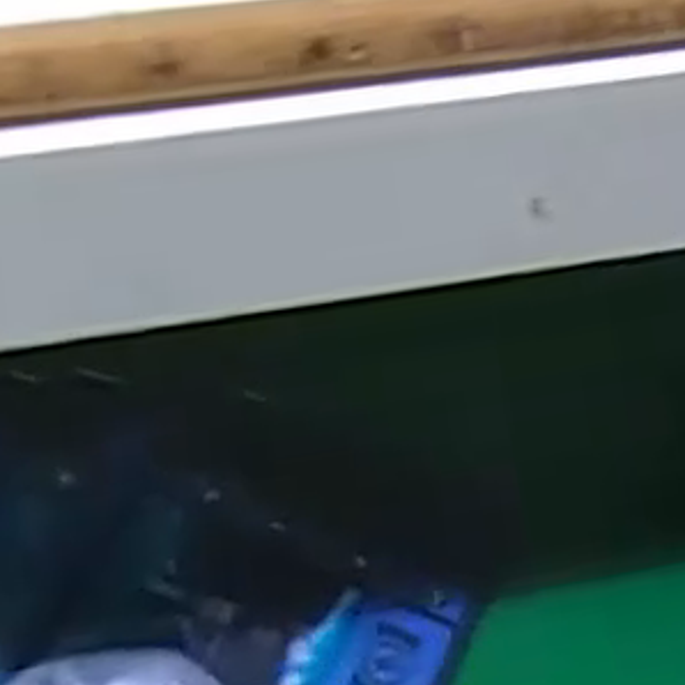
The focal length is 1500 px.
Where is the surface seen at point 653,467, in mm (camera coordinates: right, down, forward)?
(98, 40, 474)

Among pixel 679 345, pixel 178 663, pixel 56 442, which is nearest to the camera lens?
pixel 178 663

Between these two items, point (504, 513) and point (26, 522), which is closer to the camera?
point (26, 522)

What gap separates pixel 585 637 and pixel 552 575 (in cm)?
2.1

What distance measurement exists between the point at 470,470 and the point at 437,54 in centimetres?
29.3

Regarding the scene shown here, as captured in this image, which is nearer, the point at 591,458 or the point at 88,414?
the point at 88,414

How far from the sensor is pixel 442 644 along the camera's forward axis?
1.275 feet

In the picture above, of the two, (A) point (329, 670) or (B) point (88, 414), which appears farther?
(B) point (88, 414)

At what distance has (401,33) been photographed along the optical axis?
199 mm

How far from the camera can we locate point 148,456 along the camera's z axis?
0.414 meters

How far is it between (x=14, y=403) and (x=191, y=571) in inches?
2.87

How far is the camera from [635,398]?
47.5cm

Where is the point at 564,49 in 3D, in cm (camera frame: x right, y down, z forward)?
(3.1, -4.1, 20.5)

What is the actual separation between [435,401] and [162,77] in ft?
0.968

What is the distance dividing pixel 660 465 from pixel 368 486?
9.2 centimetres

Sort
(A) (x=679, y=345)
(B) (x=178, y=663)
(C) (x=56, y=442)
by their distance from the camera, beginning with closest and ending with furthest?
(B) (x=178, y=663), (C) (x=56, y=442), (A) (x=679, y=345)

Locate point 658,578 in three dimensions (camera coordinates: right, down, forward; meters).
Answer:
(0.099, 0.073, 0.471)

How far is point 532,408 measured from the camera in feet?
1.578

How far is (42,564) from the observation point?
0.390 meters

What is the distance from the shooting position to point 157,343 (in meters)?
0.437

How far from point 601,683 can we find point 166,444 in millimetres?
158

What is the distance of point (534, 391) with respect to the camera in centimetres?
48.1

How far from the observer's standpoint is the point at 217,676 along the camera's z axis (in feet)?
1.231
